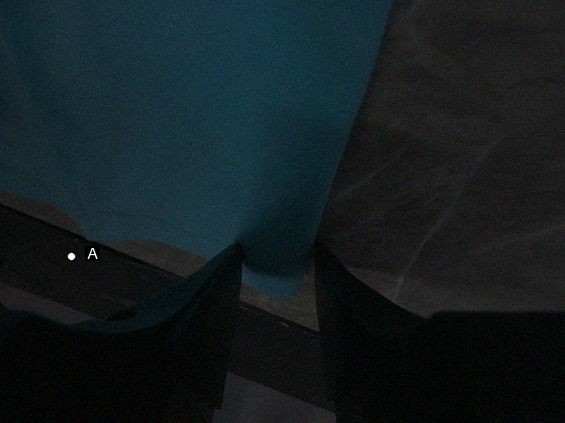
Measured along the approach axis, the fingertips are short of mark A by 1.5 inches.
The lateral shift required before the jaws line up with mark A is 5.5 inches left.
